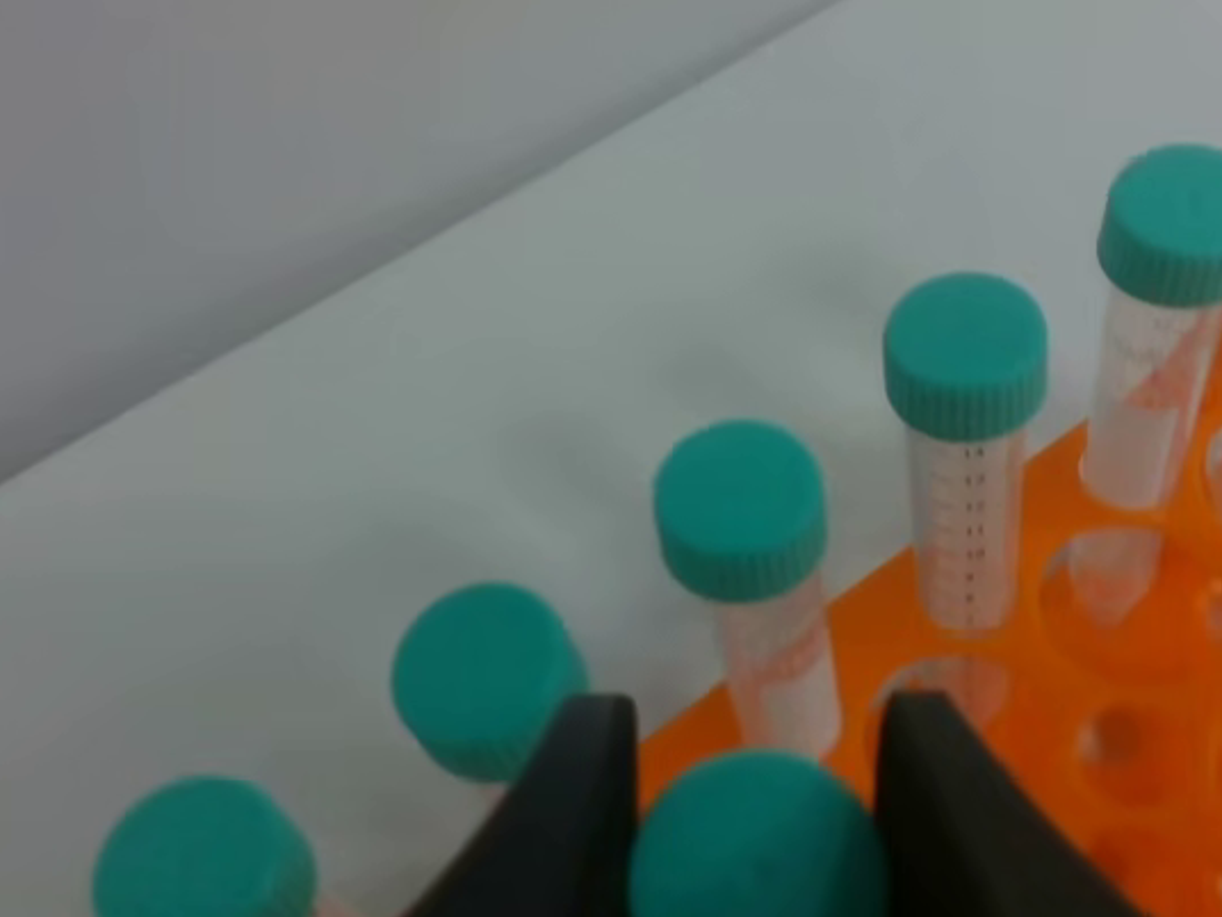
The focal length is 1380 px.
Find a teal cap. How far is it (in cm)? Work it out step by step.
Location: (758, 879)
Edges: (630, 874), (885, 874)
Span in pixels = 885 - 630 = 255 px
True span ≈ 1.9 cm
Distance from the camera = focal length × true span / span in pixels = 1380 × 1.9 / 255 = 10.3 cm
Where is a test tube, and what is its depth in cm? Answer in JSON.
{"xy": [965, 343], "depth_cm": 17.3}
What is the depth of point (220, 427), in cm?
33.6
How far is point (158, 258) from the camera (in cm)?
33.6
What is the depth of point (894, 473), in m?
0.31
